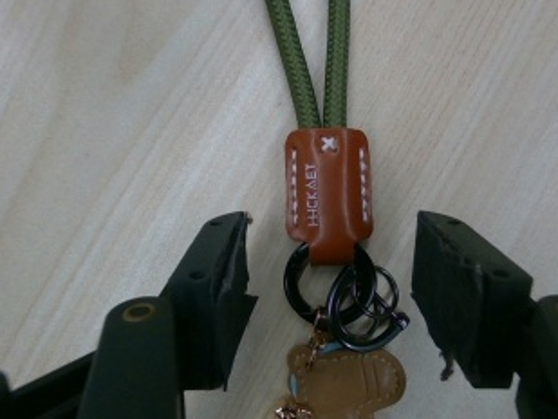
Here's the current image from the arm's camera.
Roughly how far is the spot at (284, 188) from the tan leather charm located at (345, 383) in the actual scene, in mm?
That's roughly 61 mm.
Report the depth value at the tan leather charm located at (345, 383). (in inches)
It's roughly 4.5 in from the lens.
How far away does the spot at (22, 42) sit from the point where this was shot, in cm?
About 12.9 cm.
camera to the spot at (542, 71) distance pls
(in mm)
About 118 mm.
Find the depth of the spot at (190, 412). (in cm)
Close to 12.2 cm.
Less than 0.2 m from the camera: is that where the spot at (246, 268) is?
yes
